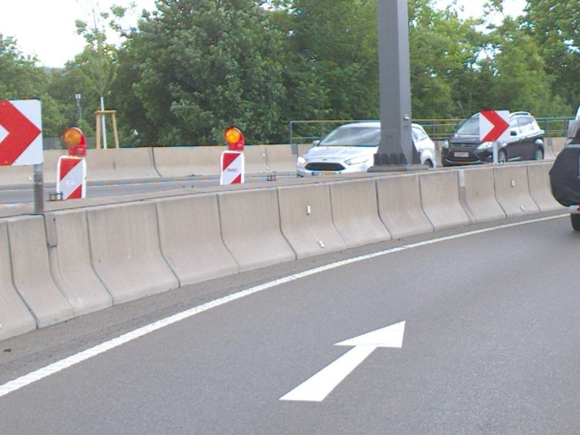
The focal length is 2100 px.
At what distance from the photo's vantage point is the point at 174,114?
212ft

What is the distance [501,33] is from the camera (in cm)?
7911

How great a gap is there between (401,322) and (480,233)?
11.8 m

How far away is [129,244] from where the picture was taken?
18.0 m

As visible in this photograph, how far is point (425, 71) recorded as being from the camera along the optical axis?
68.3 meters

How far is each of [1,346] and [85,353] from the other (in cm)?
57

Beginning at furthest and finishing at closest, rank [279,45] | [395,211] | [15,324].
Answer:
1. [279,45]
2. [395,211]
3. [15,324]

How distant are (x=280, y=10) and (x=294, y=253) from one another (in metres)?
42.6

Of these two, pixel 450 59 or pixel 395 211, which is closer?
pixel 395 211

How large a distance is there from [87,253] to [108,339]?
1.73 m

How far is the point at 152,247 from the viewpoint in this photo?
18628 mm

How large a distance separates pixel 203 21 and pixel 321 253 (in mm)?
41187

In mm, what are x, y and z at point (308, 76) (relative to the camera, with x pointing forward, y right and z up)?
(64175, 563, 4301)

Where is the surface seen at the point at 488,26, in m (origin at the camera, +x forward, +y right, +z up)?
(78.54, 7.45, 7.12)

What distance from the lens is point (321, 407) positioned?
11760 millimetres

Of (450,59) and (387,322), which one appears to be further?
(450,59)

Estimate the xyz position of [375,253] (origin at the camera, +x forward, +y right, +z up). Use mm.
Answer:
(24480, 1001, -417)

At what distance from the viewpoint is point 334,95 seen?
64.7m

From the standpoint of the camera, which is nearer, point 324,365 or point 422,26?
point 324,365

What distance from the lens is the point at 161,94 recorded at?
211 feet

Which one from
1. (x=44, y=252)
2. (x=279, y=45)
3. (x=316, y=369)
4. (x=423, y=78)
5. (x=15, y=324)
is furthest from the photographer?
(x=423, y=78)

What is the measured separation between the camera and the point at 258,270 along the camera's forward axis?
21386 mm

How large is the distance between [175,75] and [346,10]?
6.16 m
